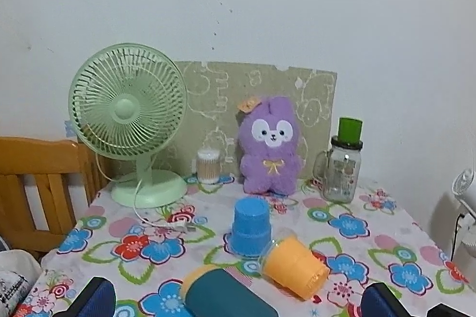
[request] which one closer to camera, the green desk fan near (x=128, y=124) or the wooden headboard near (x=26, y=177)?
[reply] The green desk fan.
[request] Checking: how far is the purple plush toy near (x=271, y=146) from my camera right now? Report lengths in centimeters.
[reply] 63.5 centimeters.
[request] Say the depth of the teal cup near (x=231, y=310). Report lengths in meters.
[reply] 0.303 meters.
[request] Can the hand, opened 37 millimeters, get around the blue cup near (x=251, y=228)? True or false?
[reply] False.
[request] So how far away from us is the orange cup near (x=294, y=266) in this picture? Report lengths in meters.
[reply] 0.371 meters.
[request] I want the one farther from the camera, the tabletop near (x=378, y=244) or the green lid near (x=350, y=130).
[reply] The green lid.
